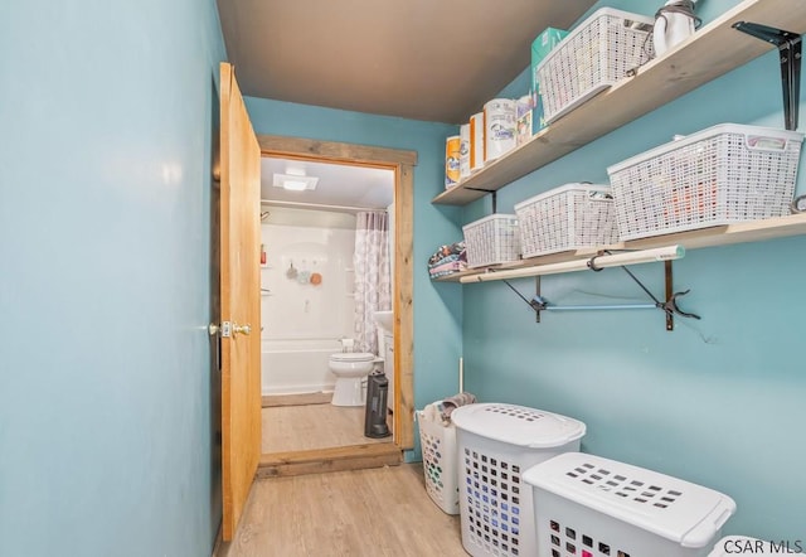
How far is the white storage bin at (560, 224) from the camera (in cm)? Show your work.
Edges: (518, 225), (614, 210)
Real span ~ 34.3 cm
Span in pixels = sqrt((614 - 518)**2 + (225 - 210)**2) = 97 px
Focal length ~ 410 px
Distance = focal length * real span / span in pixels = 410 * 34.3 / 97 = 145.0 cm
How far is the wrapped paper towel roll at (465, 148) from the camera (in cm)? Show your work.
Edges: (464, 124), (465, 177)
Real span ~ 29.0 cm
Span in pixels = sqrt((465 - 464)**2 + (177 - 124)**2) = 53 px
Distance = focal length * real span / span in pixels = 410 * 29.0 / 53 = 224.3 cm
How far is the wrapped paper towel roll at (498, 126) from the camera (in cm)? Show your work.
Edges: (498, 98), (500, 157)
Real span ~ 27.7 cm
Span in pixels = sqrt((500 - 498)**2 + (157 - 98)**2) = 59 px
Distance = focal length * real span / span in pixels = 410 * 27.7 / 59 = 192.5 cm
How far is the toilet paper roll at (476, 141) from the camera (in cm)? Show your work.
Edges: (476, 113), (477, 169)
Real span ~ 28.5 cm
Span in pixels = sqrt((477 - 476)**2 + (169 - 113)**2) = 56 px
Distance = focal length * real span / span in pixels = 410 * 28.5 / 56 = 208.7 cm
